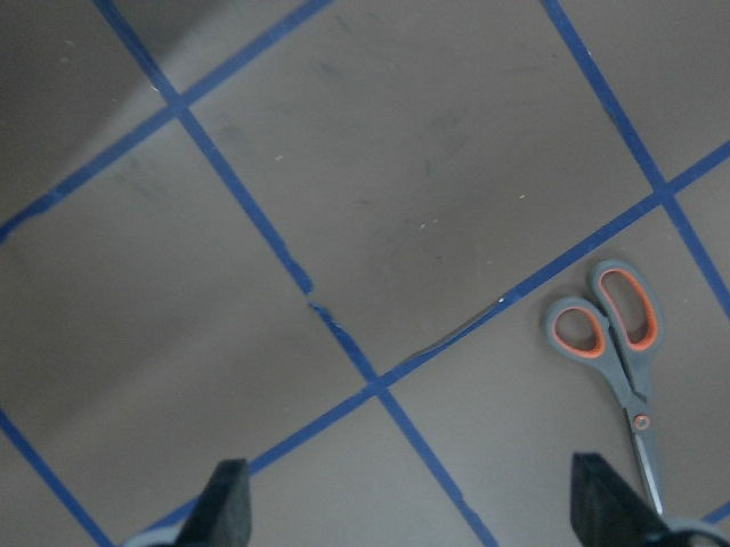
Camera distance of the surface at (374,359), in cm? 37.9 cm
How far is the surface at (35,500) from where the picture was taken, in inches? 15.4 in
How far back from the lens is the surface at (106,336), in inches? 14.7 in
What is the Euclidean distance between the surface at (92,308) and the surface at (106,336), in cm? 2.2 cm
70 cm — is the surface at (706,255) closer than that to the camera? Yes
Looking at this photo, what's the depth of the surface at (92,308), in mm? 371 mm
